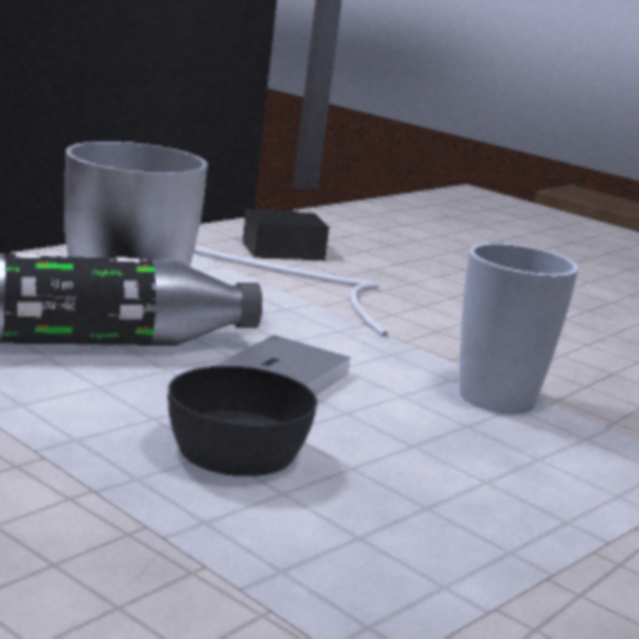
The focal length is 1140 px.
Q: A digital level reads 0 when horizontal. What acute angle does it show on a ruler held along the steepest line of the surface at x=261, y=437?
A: 83 degrees
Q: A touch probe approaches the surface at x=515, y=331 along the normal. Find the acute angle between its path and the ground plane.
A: 5 degrees
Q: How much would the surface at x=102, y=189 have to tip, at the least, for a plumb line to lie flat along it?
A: 1 degree
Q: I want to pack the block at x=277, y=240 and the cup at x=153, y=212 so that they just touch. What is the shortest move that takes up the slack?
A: 5.0 in
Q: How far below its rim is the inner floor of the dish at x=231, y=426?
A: 1.0 in
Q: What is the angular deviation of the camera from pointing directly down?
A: 71 degrees
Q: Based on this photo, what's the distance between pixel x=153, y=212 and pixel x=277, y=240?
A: 8.8 in
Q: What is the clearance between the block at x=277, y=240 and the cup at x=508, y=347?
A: 10.2 in
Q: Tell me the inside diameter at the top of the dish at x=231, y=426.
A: 3.0 in
